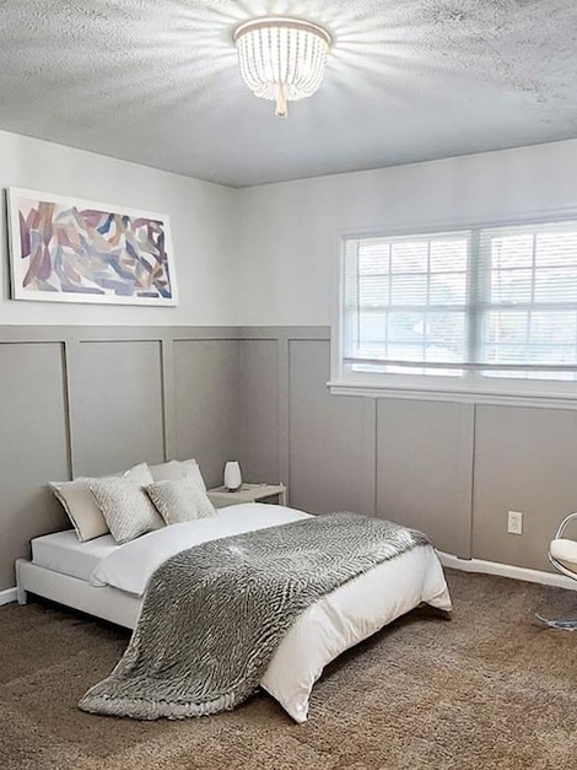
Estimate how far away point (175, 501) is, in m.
3.676
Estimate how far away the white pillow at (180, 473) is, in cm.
410.2
